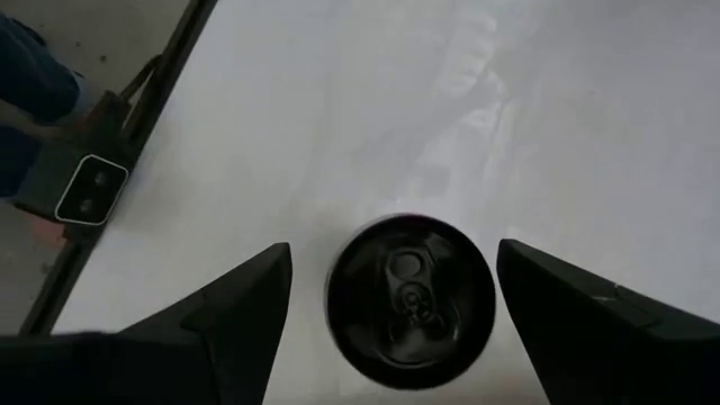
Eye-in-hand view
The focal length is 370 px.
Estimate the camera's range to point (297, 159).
0.282 meters.

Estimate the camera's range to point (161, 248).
0.265 meters.

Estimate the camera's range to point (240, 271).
0.084 meters.

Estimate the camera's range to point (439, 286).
0.117 meters.

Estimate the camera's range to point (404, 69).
0.298 meters.

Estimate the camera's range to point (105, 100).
0.240 meters.

